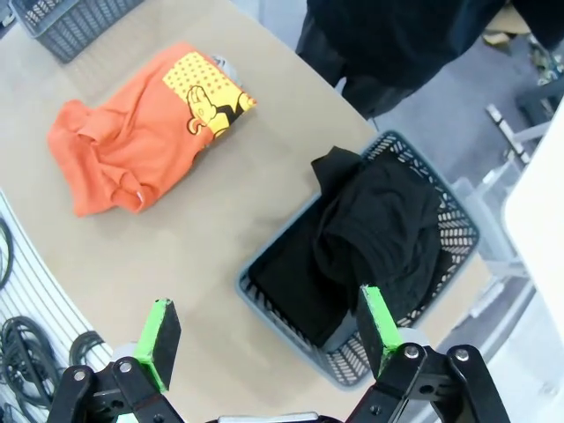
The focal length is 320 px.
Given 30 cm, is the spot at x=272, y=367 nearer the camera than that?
No
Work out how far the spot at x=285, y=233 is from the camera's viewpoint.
39.3 cm
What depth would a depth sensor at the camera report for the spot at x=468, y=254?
41.0 cm
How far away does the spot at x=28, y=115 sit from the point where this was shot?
48.1 cm
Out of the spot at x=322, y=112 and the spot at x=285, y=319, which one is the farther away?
The spot at x=322, y=112
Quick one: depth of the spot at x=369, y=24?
49.6 cm
